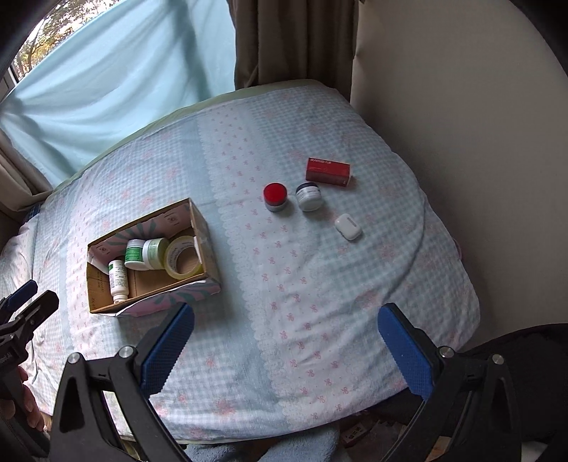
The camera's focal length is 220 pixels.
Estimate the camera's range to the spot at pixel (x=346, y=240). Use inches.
17.8 inches
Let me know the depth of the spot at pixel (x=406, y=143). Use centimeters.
63.5 centimeters
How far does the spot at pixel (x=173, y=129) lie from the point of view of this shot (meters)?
0.613 meters
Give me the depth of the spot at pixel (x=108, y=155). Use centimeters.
59.9 centimeters
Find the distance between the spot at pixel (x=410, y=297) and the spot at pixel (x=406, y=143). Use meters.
0.560 meters
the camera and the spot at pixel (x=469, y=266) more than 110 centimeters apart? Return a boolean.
false
